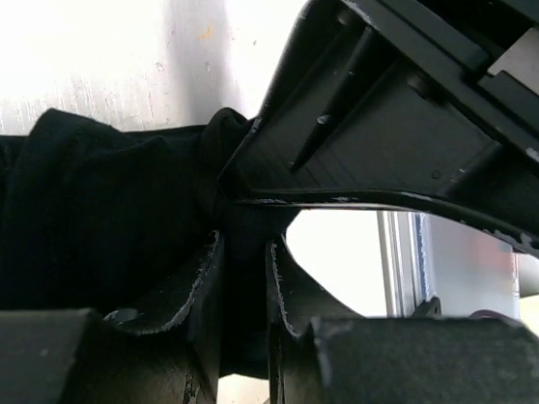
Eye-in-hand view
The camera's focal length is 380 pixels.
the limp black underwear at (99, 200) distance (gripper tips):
2.3 inches
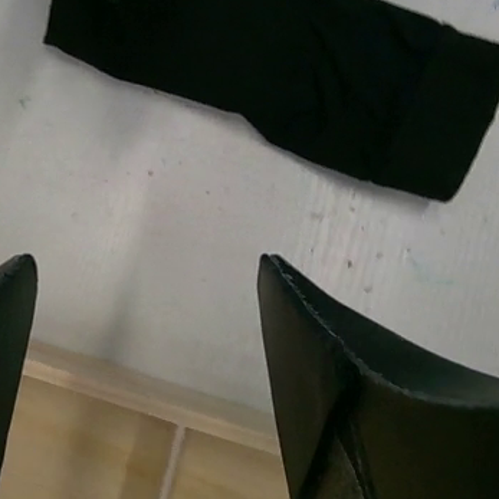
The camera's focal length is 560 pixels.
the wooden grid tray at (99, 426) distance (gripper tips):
6.0 inches
